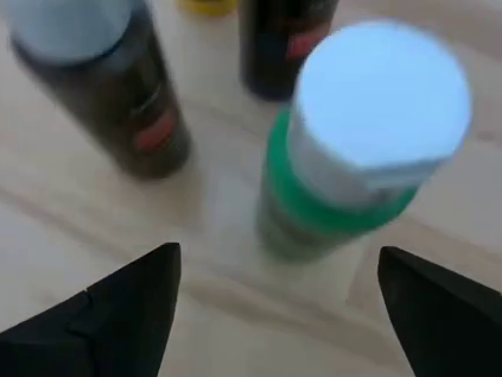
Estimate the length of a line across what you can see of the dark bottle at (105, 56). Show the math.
Real size: about 2.8 cm
Opposite edges: (49, 89), (154, 29)
Size in the image = sqrt((154 - 49)^2 + (89 - 29)^2) = 121 px
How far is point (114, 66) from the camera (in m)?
0.09
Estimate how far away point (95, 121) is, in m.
0.10
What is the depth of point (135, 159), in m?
0.14
